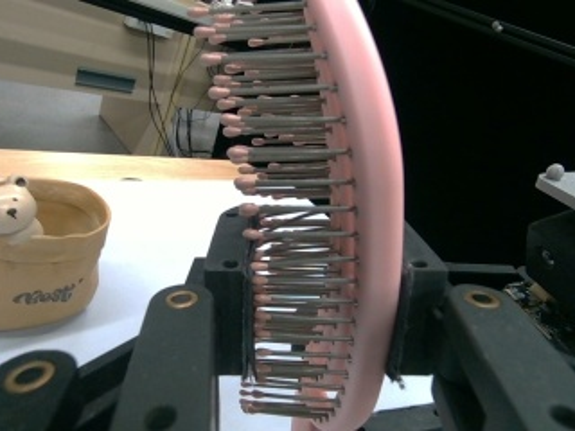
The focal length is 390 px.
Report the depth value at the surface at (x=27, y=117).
66.4 inches
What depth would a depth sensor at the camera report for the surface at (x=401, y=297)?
3.2 inches
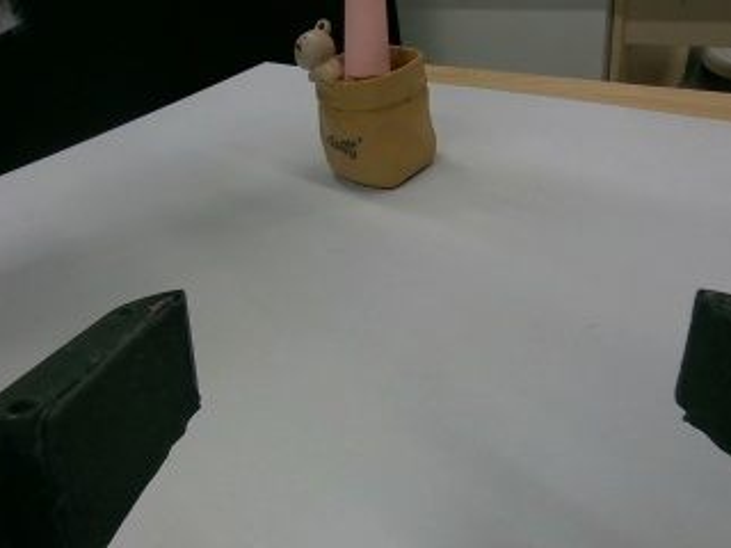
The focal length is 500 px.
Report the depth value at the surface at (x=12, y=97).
36.7 inches
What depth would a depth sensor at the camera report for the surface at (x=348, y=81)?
12.2 inches
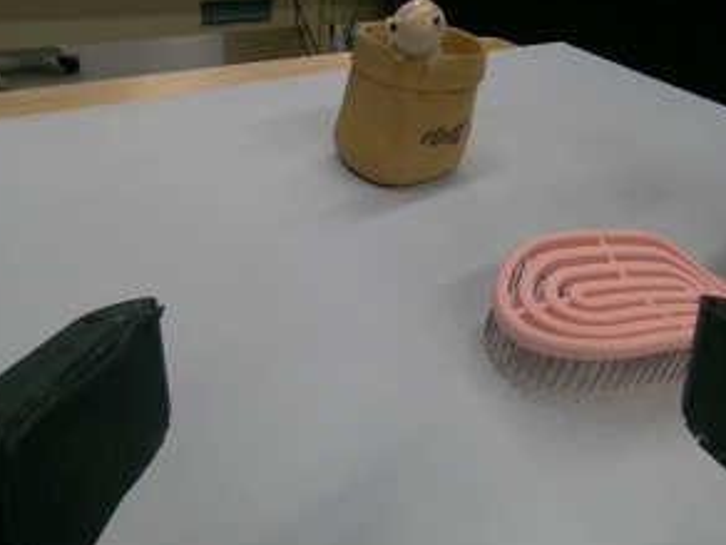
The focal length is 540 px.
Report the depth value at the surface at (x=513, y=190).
13.7 inches
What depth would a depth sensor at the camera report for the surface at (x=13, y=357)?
7.7 inches
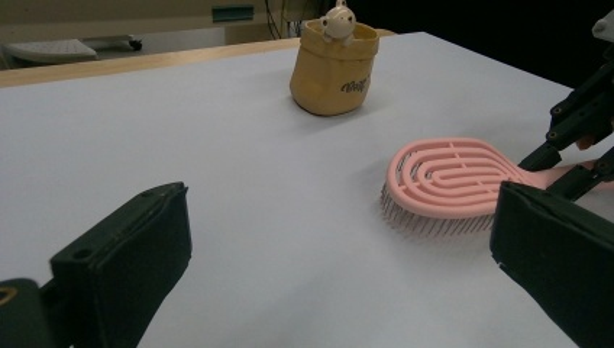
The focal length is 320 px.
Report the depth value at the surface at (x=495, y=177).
8.8 inches
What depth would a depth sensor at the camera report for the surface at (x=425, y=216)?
8.0 inches
